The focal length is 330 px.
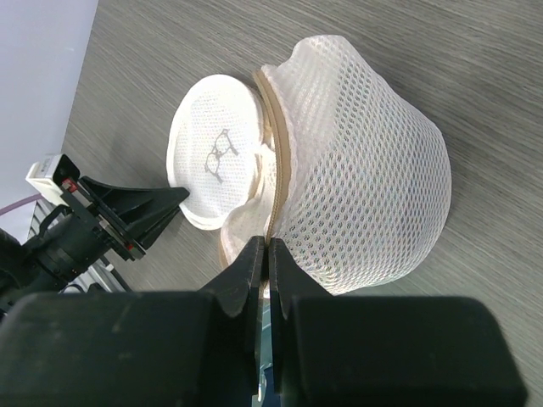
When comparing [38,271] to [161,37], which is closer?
[38,271]

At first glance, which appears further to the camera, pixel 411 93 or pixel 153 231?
pixel 153 231

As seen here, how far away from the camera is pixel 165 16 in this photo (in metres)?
0.39

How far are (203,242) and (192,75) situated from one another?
0.19 metres

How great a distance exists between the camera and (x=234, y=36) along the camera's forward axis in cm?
34.3

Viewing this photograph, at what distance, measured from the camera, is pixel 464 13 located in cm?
23.7

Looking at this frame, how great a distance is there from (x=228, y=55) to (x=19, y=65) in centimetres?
31.4

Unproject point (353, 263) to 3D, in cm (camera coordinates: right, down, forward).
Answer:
(4.2, 3.1, 17.3)

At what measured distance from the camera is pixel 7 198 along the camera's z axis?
0.55 meters

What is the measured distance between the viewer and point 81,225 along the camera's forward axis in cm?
33.7

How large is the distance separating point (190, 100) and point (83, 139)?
0.24m

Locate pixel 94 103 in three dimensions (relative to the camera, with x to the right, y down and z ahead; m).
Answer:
(-0.261, -0.147, 0.483)

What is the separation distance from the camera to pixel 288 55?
12.31 inches

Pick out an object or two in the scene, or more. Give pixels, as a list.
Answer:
- tan zipper band [283, 160]

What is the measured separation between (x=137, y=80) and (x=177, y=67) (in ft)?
0.25

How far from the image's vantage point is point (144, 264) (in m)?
0.46

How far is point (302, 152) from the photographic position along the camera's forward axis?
5.69 inches

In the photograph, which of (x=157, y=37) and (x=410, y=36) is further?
(x=157, y=37)
